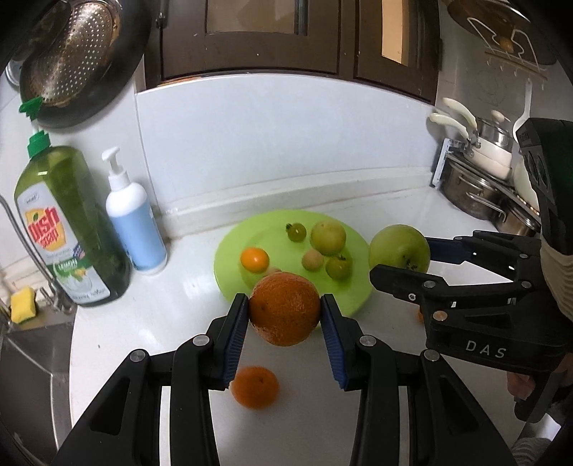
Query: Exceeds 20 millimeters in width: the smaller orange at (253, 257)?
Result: Yes.
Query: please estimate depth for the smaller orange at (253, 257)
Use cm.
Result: 27.5 centimeters or so.
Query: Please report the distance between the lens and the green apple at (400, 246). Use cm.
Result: 13.3 centimeters, roughly.
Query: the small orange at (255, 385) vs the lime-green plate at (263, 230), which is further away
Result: It's the lime-green plate.
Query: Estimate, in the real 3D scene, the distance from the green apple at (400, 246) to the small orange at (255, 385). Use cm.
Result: My estimate is 15.5 centimeters.
